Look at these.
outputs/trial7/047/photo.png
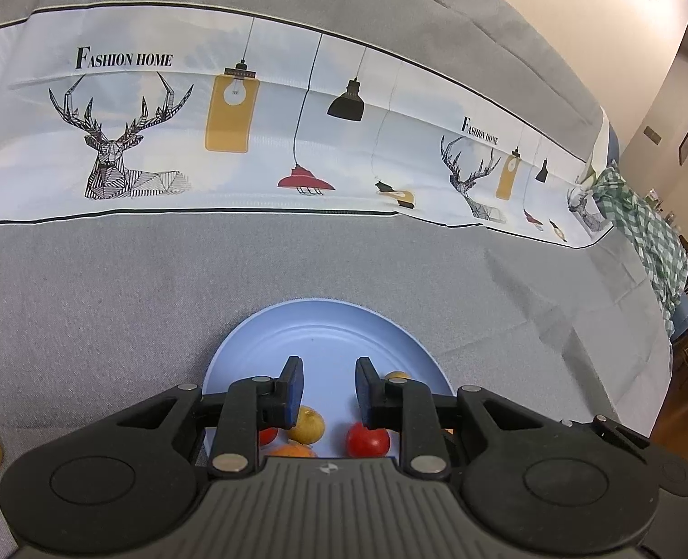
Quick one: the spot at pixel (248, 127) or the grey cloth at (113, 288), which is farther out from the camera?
The spot at pixel (248, 127), I'd say.

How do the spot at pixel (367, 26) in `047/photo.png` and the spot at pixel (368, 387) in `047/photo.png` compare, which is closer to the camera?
The spot at pixel (368, 387) in `047/photo.png` is in front.

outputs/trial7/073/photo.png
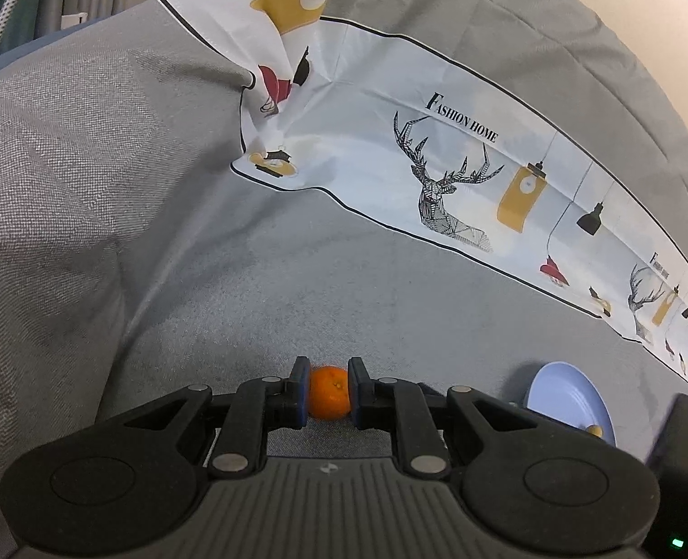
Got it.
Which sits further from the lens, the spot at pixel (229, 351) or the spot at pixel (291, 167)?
My answer is the spot at pixel (291, 167).

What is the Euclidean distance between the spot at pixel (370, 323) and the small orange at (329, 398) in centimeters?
Straight line: 10.2 cm.

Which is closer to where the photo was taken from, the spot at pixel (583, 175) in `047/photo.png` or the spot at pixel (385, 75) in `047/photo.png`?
The spot at pixel (385, 75) in `047/photo.png`, it seems.

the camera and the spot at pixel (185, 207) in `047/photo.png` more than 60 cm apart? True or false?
False.

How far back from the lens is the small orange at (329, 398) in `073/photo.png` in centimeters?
20.9 cm, roughly.

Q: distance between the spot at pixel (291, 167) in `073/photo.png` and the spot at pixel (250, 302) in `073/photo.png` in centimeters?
About 21.2 cm apart.

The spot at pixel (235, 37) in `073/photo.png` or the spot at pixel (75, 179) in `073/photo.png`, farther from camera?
My answer is the spot at pixel (235, 37) in `073/photo.png`.

